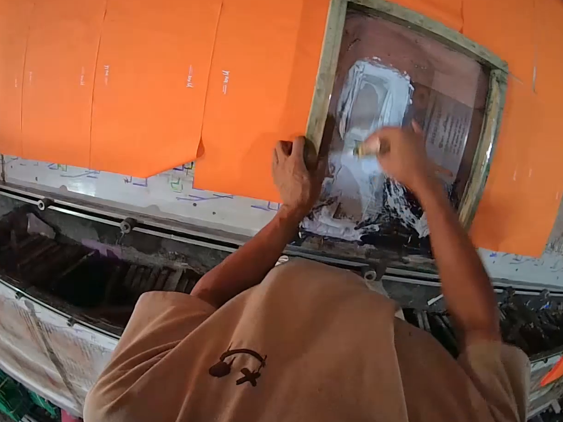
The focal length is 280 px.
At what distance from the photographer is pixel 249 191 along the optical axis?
0.623 meters

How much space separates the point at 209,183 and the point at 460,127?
60.5 centimetres

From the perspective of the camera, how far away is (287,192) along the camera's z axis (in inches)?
20.88

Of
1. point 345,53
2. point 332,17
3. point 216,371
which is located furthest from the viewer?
point 345,53

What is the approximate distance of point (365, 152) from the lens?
496mm

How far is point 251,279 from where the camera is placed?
0.427 m

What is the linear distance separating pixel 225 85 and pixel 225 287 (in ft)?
1.288

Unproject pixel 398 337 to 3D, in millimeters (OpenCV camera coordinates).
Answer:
(156, 161, 319)

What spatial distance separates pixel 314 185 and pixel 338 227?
0.488 feet

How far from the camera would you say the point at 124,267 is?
1.437 meters

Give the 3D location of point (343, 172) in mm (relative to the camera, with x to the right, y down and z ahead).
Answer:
(136, -83, 600)

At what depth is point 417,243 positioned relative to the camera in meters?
0.652

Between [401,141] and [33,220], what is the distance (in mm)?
2200

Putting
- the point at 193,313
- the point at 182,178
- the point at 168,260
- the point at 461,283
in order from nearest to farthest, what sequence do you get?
the point at 193,313, the point at 461,283, the point at 182,178, the point at 168,260

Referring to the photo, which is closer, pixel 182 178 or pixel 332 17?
pixel 332 17

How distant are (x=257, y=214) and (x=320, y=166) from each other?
0.186 meters

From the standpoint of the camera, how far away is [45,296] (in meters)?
0.729

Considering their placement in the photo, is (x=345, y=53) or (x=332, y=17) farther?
(x=345, y=53)

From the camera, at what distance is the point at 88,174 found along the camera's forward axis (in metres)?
0.596

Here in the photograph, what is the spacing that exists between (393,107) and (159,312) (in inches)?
22.42

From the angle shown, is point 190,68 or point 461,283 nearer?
point 461,283

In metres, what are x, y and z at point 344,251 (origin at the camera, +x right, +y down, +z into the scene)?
(0.145, 0.093, 0.638)

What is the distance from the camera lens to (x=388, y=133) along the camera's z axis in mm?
444
